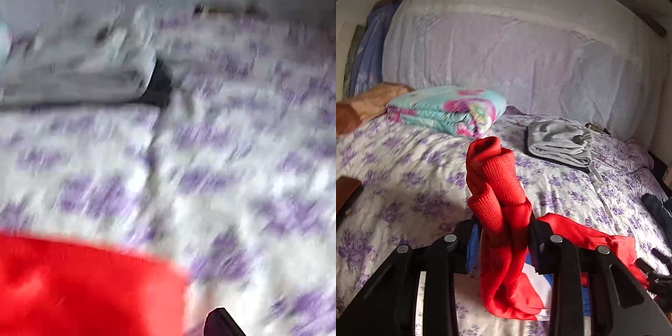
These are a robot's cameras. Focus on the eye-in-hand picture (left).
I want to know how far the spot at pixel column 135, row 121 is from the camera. 41.7 cm
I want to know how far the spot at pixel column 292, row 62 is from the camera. 63.1 cm
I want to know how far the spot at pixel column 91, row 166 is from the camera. 30.1 cm
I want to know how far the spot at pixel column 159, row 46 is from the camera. 65.3 cm
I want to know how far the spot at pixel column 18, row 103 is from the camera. 46.7 cm
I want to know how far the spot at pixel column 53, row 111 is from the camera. 45.8 cm
